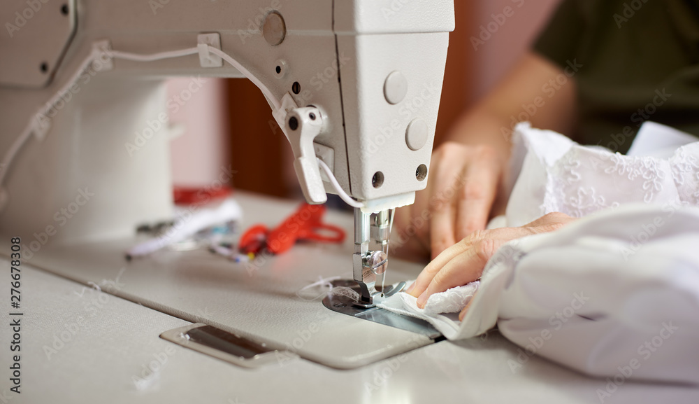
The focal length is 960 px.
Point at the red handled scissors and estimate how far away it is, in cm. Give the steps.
Location: (292, 232)
Edges: (239, 243), (344, 230)
Apparent size = sqrt((344 - 239)^2 + (243 - 230)^2) = 106 px
Physical size: about 10.5 cm
Depth = focal length * physical size / apparent size = 960 * 10.5 / 106 = 95.1 cm
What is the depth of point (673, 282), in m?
0.592
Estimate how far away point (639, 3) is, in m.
1.088
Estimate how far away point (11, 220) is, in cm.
99.8
